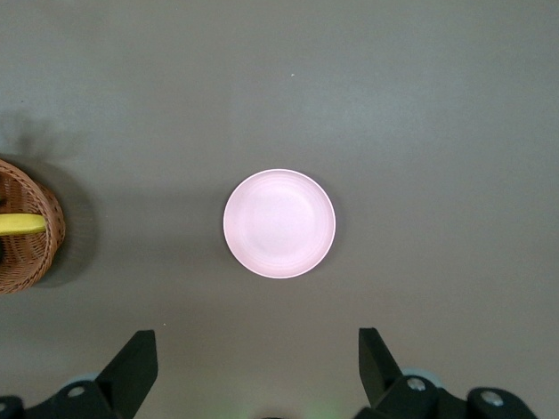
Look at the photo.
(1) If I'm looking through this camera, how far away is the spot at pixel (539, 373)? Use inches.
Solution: ~25.7 in
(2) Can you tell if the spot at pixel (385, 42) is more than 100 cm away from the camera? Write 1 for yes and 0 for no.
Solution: 0
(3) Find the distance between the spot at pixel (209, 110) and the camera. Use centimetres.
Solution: ~59.7 cm
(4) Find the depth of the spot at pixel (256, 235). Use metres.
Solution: ~0.626 m
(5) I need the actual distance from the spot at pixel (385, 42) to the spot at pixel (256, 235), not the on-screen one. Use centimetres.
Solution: ~39.3 cm
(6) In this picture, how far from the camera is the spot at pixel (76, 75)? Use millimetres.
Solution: ~598 mm
